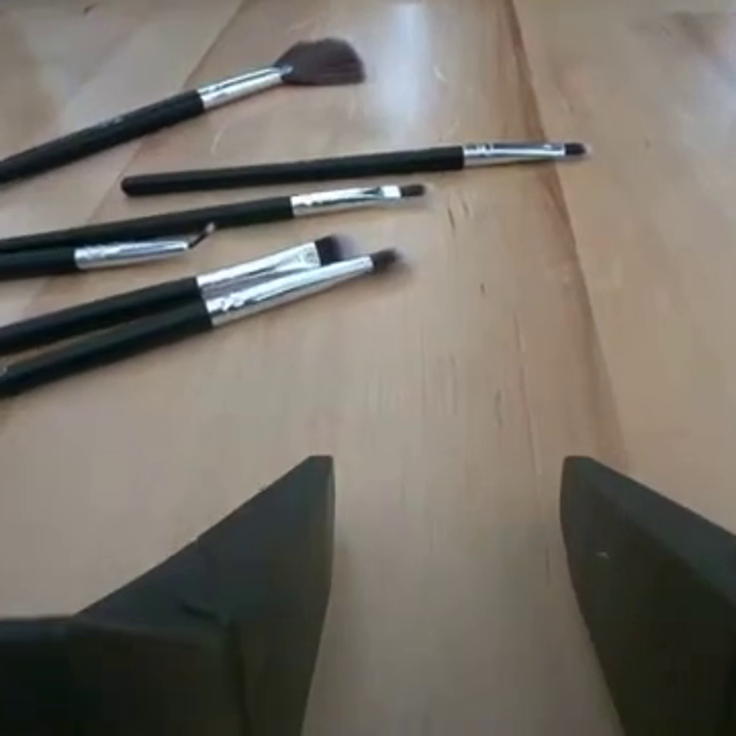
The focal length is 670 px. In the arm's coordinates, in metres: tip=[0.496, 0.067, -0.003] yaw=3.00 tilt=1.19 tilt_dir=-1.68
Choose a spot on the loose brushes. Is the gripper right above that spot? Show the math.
Loose brushes: pixel (107, 258)
Spot straight below the gripper: (457, 516)
Gap right in the image: about -0.088 m
Gap up in the image: about 0.084 m
Image right, in the arm's axes = (cos(yaw), sin(yaw)) = (cos(3.00), sin(3.00)) = (-0.990, 0.141)
Image up, in the arm's axes = (-sin(yaw), cos(yaw)) = (-0.141, -0.990)
Move = gap right * image right + gap up * image up = -0.088 * (-0.990, 0.141) + 0.084 * (-0.141, -0.990) = (0.075, -0.096) m
New position = tip + move = (0.496, 0.067) + (0.075, -0.096) = (0.571, -0.029) m
Length of the move = sqrt(0.075^2 + (-0.096)^2) = 0.122 m
Lined up (within 0.02 m)? 0.122 >= 0.02, so no
